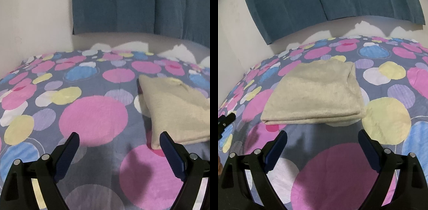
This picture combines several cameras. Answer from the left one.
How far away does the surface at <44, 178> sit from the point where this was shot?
0.051 meters.
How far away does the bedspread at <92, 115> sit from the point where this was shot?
0.266 meters.
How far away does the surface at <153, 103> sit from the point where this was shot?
0.229 meters.
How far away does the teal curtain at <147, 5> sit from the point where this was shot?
0.467 meters.
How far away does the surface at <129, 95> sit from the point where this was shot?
0.332 meters.
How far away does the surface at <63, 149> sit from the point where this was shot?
0.083 meters.
